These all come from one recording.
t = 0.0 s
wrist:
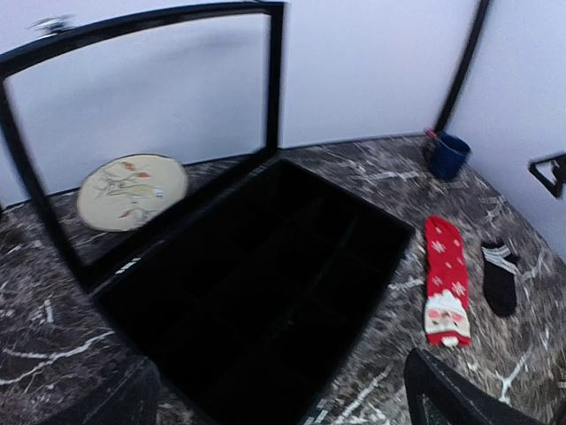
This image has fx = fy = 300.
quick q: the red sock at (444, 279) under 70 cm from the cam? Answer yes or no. Yes
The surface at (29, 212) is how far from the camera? 43.8 cm
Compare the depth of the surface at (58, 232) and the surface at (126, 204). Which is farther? The surface at (126, 204)
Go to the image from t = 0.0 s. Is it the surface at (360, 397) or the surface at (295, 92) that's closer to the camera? The surface at (360, 397)
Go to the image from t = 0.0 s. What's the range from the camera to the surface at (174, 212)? 35.5 cm
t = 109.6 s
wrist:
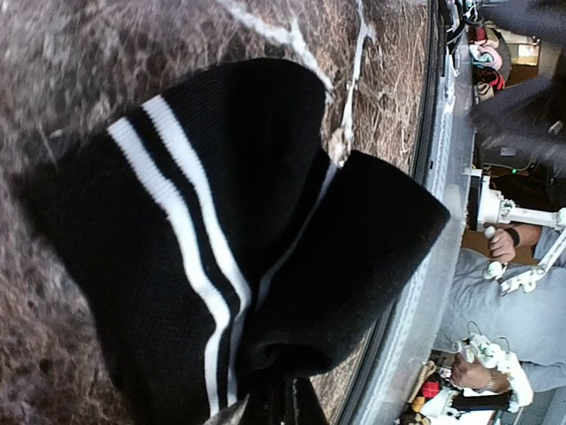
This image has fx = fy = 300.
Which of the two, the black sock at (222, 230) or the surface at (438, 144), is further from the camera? The surface at (438, 144)
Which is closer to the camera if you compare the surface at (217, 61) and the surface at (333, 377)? The surface at (217, 61)
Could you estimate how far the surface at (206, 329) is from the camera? 6.5 cm
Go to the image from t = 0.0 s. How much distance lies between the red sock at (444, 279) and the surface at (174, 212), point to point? 40.6 cm
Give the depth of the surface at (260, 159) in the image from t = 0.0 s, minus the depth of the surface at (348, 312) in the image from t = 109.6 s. 39.2 cm
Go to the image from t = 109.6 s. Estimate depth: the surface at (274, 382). 7.8 cm
